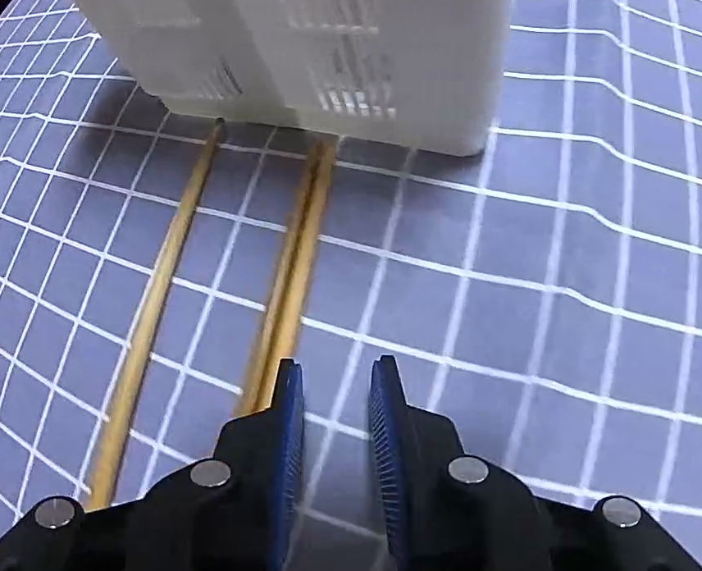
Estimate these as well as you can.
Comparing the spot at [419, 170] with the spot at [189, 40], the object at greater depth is the spot at [419, 170].
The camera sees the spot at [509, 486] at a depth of 3.1 inches.
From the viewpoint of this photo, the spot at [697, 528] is 4.5 inches away.
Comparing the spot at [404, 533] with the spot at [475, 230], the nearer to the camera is the spot at [404, 533].
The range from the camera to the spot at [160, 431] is 6.1 inches.
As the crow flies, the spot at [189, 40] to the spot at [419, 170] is 3.4 inches.
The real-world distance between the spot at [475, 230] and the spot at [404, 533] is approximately 4.1 inches.
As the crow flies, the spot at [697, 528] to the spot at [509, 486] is 3.8 inches.
